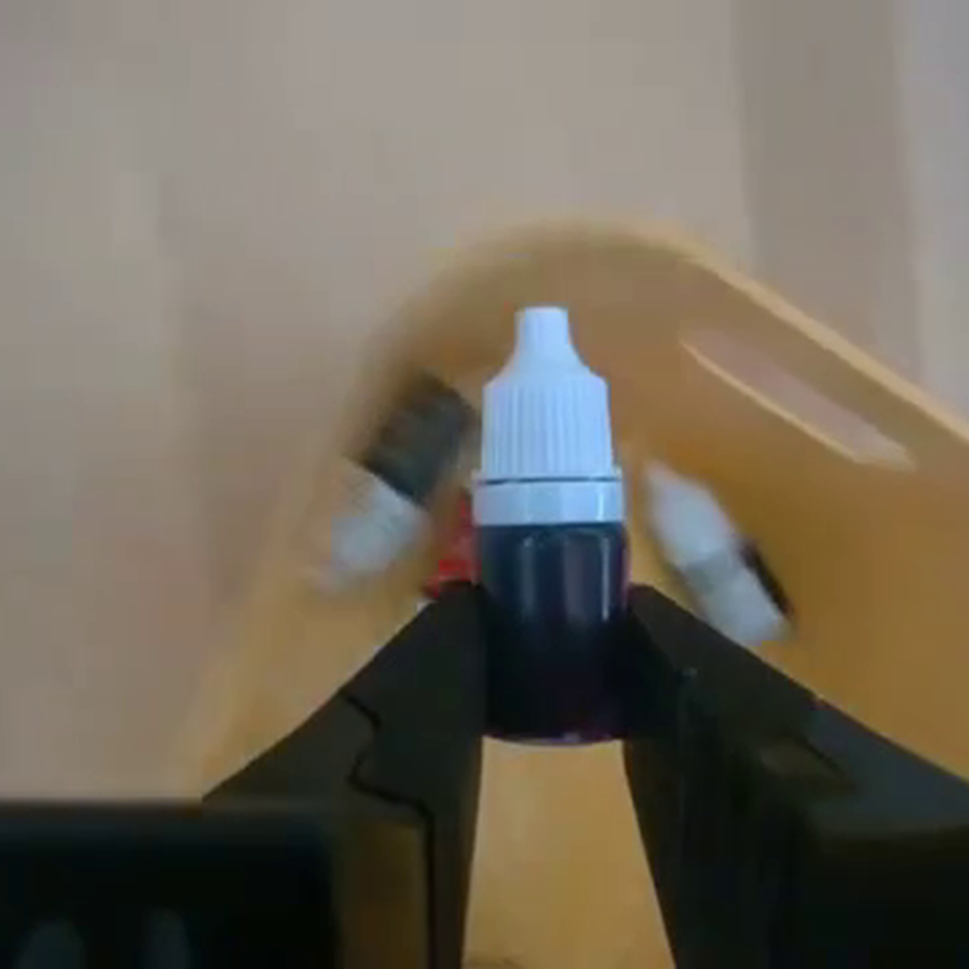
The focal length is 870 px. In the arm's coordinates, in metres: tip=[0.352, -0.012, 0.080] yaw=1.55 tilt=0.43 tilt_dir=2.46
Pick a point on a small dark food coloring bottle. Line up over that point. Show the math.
Small dark food coloring bottle: pixel (547, 577)
Going straight down, the gripper lands at: (542, 630)
Error right in the image ~ -0.003 m
Error up in the image ~ 0.009 m
Image right, in the arm's axes = (cos(yaw), sin(yaw)) = (cos(1.55), sin(1.55)) = (0.021, 1.000)
Image up, in the arm's axes = (-sin(yaw), cos(yaw)) = (-1.000, 0.021)
Move = error right * image right + error up * image up = -0.003 * (0.021, 1.000) + 0.009 * (-1.000, 0.021) = (-0.009, -0.003) m
Target = tip + move = (0.352, -0.012) + (-0.009, -0.003) = (0.343, -0.015) m
Distance to move = sqrt((-0.009)**2 + (-0.003)**2) = 0.009 m
Lined up to begin with (within 0.02 m)? 0.009 < 0.02, so yes
